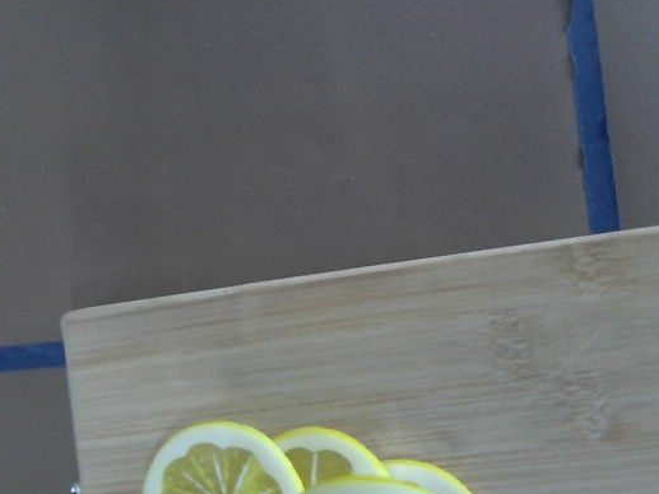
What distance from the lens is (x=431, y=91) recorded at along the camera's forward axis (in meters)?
0.218

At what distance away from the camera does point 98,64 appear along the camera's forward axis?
232mm

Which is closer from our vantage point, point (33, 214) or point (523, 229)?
point (523, 229)

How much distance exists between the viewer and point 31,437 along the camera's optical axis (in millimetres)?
233

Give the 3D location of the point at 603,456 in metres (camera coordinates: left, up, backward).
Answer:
(-0.089, -0.068, -0.197)

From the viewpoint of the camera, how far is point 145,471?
210 mm

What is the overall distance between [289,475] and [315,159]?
0.111 m

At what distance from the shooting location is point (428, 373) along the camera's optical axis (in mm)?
201

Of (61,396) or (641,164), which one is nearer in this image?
(641,164)

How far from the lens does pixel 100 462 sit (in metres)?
0.212

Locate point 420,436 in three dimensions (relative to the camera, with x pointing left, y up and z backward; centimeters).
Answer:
(-3.0, -6.4, -20.2)

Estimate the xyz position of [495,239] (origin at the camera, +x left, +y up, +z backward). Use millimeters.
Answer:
(-60, 3, -215)

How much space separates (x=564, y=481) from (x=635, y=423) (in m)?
0.030

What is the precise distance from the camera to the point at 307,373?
0.673 ft

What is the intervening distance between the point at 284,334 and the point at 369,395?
35mm

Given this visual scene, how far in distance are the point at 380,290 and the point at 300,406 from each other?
4.9cm

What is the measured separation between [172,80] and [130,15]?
3.2 centimetres

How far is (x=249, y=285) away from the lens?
8.23 inches

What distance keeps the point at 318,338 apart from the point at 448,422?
5.2 centimetres

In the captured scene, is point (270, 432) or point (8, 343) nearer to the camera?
point (270, 432)

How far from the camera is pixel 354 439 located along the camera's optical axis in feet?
0.666
